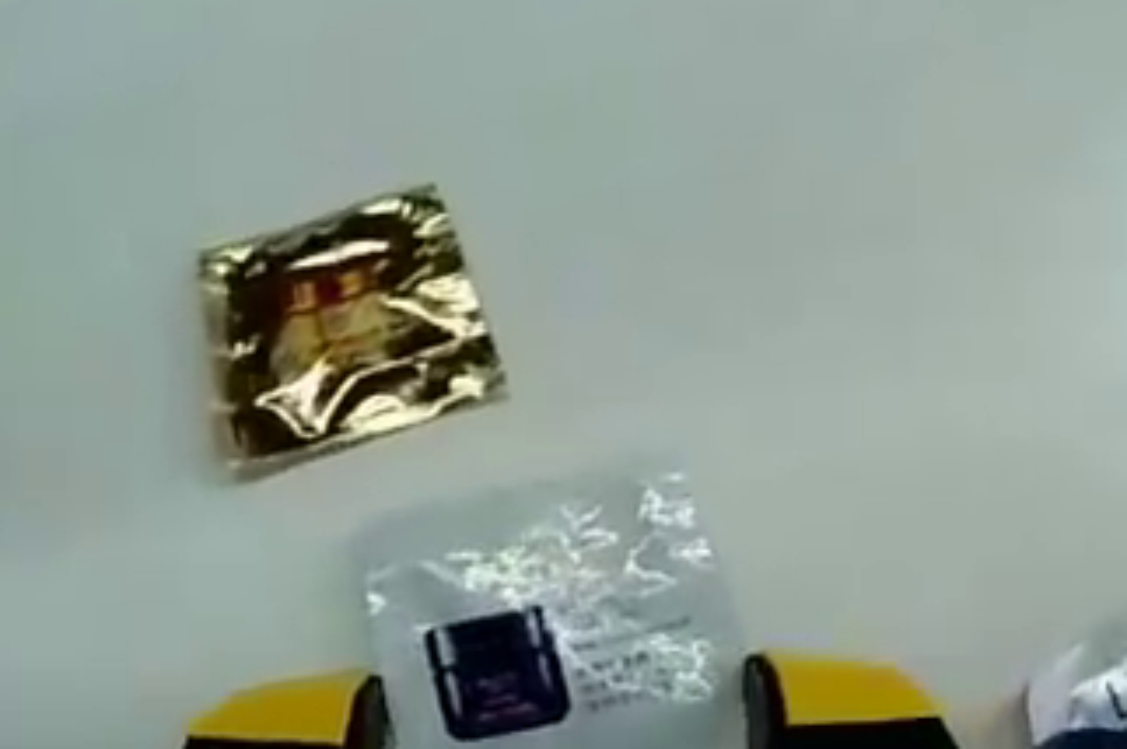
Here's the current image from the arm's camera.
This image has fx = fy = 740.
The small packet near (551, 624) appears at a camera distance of 5.0 inches.
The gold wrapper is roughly 2.5 inches across.
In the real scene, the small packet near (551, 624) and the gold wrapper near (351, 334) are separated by 3.0 inches, point to point.
